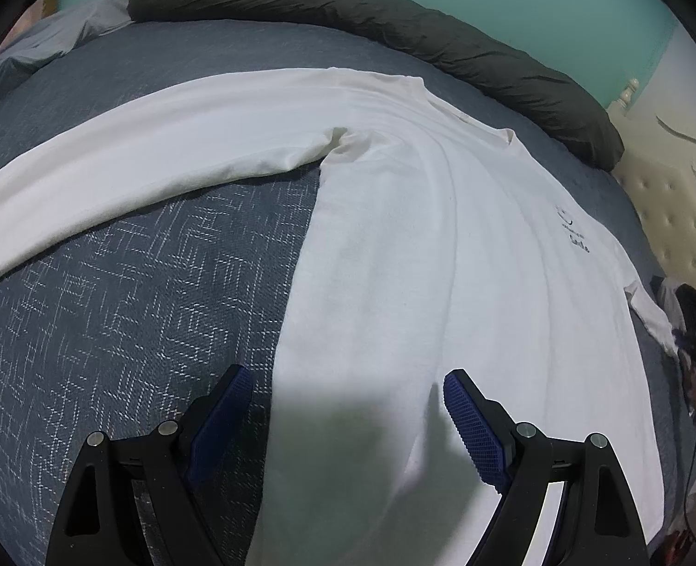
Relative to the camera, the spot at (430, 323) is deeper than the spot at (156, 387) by 1.9 inches.
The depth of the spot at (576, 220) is 12.5 inches.
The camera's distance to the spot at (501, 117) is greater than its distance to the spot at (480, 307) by 14.7 inches.
